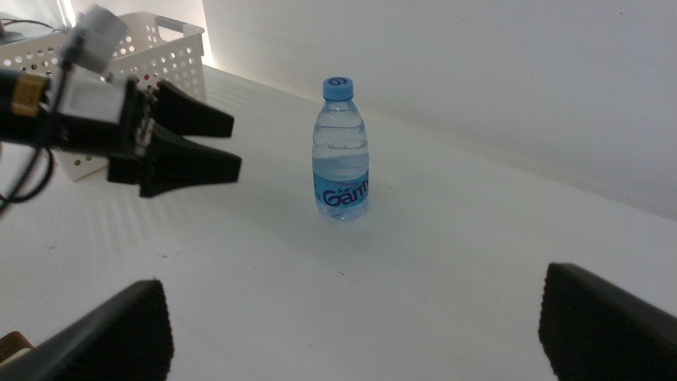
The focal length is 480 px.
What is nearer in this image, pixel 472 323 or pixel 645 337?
pixel 645 337

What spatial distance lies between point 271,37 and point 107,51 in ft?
1.981

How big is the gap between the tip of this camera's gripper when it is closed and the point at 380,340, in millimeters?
335

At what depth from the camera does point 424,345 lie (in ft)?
1.418

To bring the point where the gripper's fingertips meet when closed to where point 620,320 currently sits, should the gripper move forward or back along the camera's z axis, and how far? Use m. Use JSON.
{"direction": "back", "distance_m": 0.028}

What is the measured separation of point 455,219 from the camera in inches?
22.55

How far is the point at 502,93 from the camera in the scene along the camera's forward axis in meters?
0.678

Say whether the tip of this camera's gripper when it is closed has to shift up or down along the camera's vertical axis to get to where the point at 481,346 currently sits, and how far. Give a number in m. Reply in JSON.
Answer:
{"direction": "down", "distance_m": 0.110}

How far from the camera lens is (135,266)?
1.663 ft

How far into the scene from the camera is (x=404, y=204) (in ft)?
1.951

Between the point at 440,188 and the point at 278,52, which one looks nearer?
the point at 440,188

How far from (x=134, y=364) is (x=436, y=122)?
0.712 meters

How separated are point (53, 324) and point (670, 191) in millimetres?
713

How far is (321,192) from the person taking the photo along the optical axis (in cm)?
55.1

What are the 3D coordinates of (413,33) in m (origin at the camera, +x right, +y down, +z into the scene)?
(0.112, -0.233, 0.717)

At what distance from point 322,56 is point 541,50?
37.9cm

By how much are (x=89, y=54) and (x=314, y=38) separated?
0.553 metres

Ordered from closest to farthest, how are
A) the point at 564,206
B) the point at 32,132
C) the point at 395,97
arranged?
the point at 32,132 → the point at 564,206 → the point at 395,97

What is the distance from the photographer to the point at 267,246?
20.94 inches

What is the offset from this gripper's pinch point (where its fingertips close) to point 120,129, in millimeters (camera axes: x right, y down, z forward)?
(-165, -75, 230)

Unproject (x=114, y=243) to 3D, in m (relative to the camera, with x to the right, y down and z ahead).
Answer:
(-0.249, 0.061, 0.536)

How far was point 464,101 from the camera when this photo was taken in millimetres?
721

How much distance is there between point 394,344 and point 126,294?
0.357m

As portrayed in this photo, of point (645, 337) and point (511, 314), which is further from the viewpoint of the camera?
point (511, 314)

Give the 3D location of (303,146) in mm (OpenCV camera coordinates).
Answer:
(-51, -63, 698)

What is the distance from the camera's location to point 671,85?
546 mm

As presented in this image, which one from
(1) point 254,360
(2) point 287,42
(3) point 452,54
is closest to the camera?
(1) point 254,360
